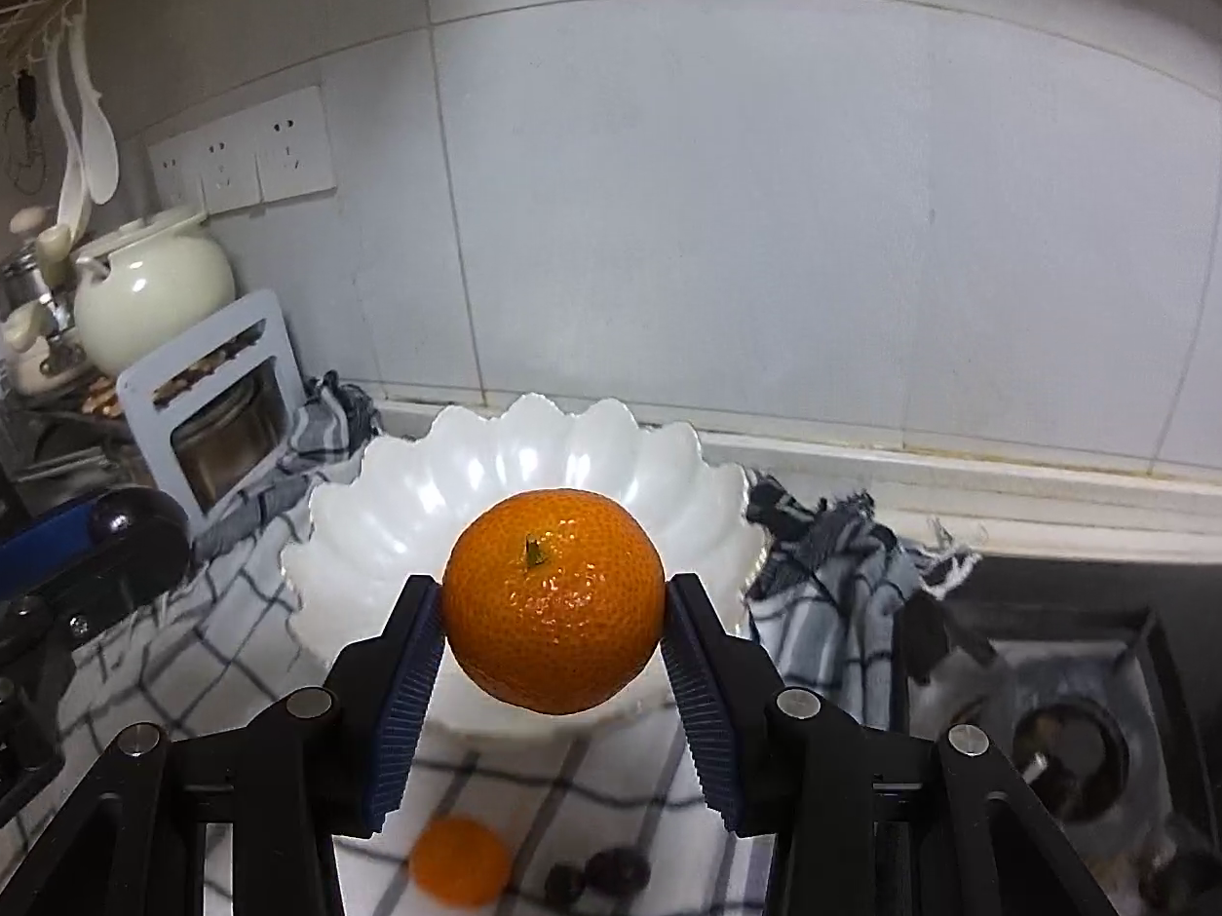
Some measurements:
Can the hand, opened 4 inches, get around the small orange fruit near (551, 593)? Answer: Yes
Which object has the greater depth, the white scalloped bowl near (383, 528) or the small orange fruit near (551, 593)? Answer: The white scalloped bowl
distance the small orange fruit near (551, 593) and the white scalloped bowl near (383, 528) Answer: 32.5 centimeters
